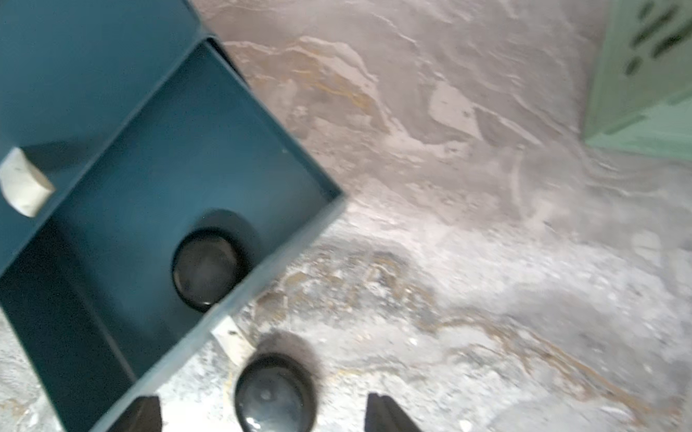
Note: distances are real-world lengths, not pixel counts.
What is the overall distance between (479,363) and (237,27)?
0.246 metres

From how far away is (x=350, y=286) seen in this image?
0.215 metres

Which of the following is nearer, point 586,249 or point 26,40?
point 26,40

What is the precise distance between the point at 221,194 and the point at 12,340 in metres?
0.209

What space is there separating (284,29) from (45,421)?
0.319 meters

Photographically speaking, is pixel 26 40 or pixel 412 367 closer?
pixel 26 40

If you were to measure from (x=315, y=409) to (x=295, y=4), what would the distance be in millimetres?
238

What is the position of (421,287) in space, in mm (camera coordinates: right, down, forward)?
(40, 38, 213)

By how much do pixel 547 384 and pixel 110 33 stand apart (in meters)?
0.251

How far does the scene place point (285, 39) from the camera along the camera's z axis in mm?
231

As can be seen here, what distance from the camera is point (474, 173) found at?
21.7 cm

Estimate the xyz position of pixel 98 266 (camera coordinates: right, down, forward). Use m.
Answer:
(-0.176, 0.034, 0.217)

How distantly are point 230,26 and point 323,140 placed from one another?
0.104 meters

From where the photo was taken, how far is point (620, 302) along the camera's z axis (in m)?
0.209

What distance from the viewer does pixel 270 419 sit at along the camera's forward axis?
19.0 cm

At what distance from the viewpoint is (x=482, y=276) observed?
0.212 m

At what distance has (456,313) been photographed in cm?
21.1

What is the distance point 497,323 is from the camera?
0.210 m

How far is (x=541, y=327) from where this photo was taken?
209 millimetres

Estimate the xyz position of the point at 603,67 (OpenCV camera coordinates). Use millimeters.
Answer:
(126, -71, 212)
